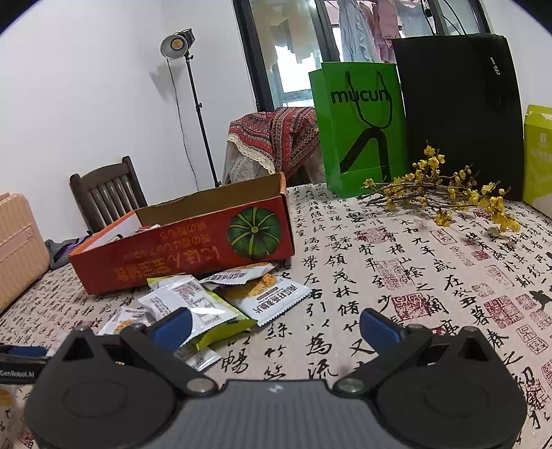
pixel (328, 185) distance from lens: 0.547 metres
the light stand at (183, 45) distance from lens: 1.170 metres
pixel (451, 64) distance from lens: 0.293 metres
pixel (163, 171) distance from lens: 1.453 metres
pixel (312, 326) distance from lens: 0.208 metres
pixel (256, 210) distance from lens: 0.266 metres
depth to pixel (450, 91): 0.323 metres
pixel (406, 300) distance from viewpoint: 0.207 metres
